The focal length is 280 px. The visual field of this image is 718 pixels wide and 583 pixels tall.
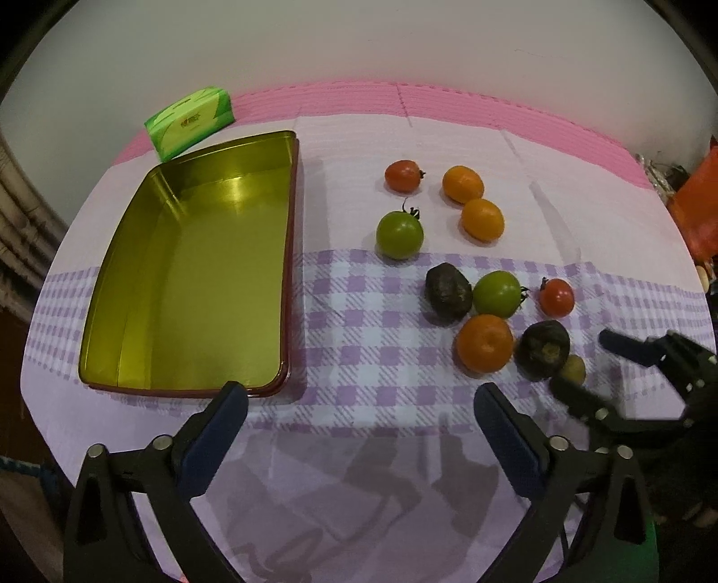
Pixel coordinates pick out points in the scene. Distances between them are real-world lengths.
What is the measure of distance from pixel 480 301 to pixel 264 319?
151mm

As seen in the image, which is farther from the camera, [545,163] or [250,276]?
[545,163]

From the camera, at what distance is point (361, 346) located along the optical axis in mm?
180

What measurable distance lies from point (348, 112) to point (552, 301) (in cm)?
34.9

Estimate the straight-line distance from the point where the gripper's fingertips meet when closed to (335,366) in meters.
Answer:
0.047

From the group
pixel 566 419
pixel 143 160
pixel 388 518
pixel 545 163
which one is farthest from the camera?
pixel 143 160

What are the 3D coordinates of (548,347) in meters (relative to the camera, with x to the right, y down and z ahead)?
(0.128, 0.030, 0.153)

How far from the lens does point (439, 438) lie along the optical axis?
154 mm

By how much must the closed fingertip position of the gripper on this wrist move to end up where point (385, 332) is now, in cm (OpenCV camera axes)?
(1.8, -1.5, 5.4)

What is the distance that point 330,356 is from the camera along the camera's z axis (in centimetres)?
17.7

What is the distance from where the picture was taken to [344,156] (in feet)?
0.897

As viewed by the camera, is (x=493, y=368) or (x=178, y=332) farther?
(x=178, y=332)

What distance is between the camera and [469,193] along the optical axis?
0.221m

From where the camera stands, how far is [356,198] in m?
0.243

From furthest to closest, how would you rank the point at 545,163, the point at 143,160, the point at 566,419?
the point at 143,160, the point at 545,163, the point at 566,419

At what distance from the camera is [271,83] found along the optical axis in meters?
0.372

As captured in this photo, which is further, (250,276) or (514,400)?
(250,276)

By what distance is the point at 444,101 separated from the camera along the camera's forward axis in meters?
0.350

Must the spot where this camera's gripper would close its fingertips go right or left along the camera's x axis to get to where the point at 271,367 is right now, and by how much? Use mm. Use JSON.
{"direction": "left", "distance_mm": 59}

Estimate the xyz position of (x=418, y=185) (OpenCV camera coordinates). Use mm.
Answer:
(56, -111, 239)

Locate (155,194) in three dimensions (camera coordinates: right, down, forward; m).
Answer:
(-0.227, -0.121, 0.228)

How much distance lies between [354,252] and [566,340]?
17.3 cm

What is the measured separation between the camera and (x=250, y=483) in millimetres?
140

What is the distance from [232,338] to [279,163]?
0.185m

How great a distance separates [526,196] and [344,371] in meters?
0.267

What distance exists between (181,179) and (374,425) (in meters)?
0.310

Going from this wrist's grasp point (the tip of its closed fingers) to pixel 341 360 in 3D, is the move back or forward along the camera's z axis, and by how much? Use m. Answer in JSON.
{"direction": "forward", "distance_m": 0.045}
